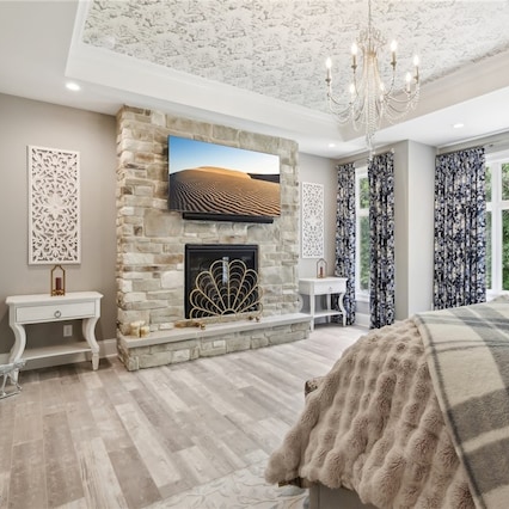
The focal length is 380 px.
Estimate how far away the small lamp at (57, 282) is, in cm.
358.7
